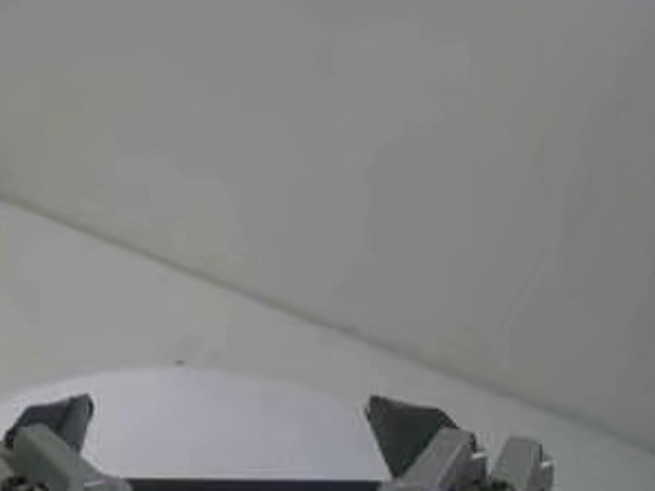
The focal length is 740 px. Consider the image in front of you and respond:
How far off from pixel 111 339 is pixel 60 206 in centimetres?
22.0

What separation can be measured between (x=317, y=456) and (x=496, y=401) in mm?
211

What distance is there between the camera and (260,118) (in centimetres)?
57.8

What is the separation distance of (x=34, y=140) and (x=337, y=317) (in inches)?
12.16

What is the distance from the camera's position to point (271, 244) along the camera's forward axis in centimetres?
59.6

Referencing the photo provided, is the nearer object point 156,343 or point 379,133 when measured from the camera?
point 156,343

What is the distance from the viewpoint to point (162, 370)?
38.7cm

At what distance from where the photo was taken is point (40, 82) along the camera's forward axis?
2.006 ft

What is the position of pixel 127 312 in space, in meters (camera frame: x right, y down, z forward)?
(-0.142, 0.048, 0.503)

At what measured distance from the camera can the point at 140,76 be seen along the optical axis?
591 mm

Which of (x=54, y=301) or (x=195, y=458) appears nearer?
(x=195, y=458)

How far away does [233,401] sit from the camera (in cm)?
39.6

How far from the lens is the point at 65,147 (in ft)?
2.03

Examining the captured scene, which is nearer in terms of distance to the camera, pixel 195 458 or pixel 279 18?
pixel 195 458

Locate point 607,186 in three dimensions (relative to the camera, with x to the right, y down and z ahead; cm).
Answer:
(18.5, -4.0, 53.7)

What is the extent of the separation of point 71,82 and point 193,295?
21.6cm

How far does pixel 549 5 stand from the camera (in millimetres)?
520

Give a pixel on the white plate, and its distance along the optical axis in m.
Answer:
(213, 410), 0.384 m
